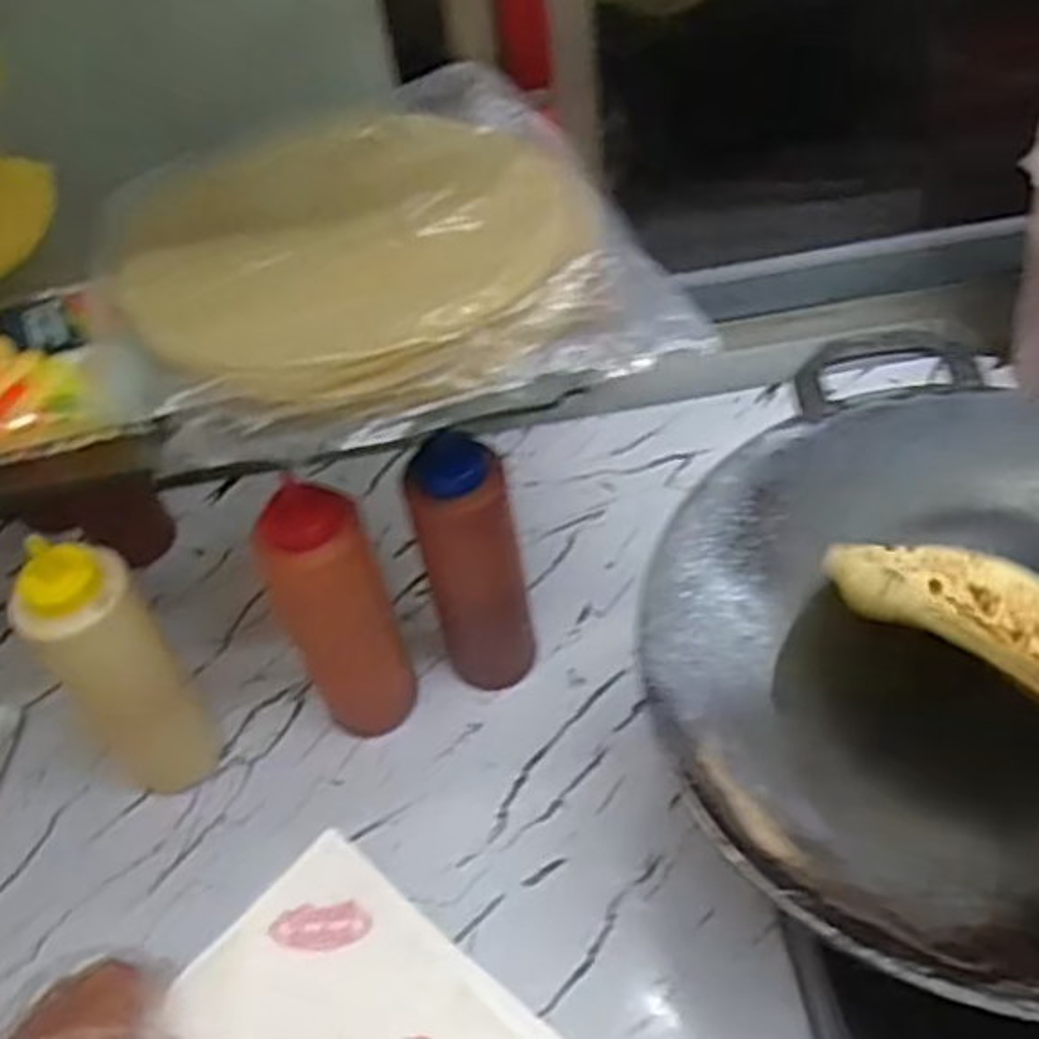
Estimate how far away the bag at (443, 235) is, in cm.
53.1
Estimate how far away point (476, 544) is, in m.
0.608
